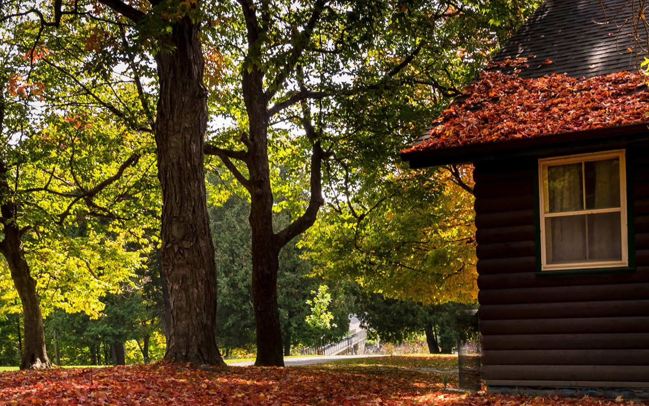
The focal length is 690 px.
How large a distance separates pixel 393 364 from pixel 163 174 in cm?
1287

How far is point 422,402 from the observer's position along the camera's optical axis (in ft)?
30.0

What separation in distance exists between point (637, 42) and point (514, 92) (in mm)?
3944

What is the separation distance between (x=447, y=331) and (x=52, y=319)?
892 inches

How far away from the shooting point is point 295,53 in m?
11.5

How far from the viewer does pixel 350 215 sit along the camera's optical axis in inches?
759

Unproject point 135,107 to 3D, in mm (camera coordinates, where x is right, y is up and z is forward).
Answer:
(-4552, 2277, 17470)

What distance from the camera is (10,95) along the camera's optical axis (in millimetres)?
17241

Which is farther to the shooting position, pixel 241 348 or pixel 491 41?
pixel 241 348

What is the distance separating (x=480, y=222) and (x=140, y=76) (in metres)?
8.80

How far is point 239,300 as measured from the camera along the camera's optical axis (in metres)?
39.1

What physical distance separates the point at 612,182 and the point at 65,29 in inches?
469

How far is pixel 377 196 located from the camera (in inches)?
664

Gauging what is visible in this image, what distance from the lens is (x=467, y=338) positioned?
13.3 m

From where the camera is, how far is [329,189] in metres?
17.8

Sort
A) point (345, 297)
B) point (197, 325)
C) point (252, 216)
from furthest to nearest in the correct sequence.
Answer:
1. point (345, 297)
2. point (252, 216)
3. point (197, 325)

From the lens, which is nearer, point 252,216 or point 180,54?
point 180,54

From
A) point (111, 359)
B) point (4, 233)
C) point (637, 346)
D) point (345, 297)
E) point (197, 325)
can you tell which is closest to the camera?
point (637, 346)

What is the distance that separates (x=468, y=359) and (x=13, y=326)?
3793 centimetres

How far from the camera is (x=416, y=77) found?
15419 millimetres

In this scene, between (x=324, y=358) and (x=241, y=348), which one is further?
(x=241, y=348)

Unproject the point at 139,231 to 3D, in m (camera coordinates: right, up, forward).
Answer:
(-5.17, -0.84, 19.92)

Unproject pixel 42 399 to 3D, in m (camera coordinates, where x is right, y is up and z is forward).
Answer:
(-3.09, -2.18, 7.75)
